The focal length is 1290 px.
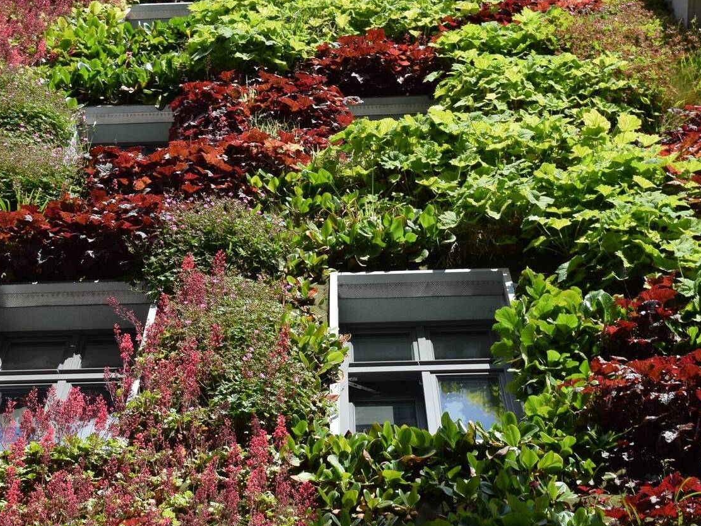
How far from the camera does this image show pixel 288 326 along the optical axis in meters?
6.39

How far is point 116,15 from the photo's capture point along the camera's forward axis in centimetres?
1222

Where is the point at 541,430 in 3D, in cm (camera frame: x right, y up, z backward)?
(83, -73, -561)

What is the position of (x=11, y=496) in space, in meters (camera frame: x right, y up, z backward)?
(-1.34, -0.92, -5.02)

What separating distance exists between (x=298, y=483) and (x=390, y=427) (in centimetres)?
49

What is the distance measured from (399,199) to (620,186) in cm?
134

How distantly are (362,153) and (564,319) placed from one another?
2.52 m

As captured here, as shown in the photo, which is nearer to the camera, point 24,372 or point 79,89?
point 24,372

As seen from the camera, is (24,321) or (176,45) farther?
(176,45)

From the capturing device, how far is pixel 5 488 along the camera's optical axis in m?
5.54

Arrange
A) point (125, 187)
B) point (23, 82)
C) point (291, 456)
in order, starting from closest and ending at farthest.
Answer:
point (291, 456)
point (125, 187)
point (23, 82)

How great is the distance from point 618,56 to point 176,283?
4301 millimetres

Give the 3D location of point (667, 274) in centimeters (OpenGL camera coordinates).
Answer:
(162, -6, -667)

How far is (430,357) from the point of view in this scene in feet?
21.8

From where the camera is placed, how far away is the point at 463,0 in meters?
11.9

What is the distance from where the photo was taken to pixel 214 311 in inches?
254

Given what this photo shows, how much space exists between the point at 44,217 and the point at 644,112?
4198 mm

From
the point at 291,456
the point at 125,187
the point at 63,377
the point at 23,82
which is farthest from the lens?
the point at 23,82

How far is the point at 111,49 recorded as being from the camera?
10796 millimetres

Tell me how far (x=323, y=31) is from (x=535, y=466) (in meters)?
6.45

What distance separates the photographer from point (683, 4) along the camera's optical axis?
10.6m

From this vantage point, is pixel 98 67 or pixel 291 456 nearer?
pixel 291 456

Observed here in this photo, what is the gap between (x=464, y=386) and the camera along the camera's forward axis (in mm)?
6381
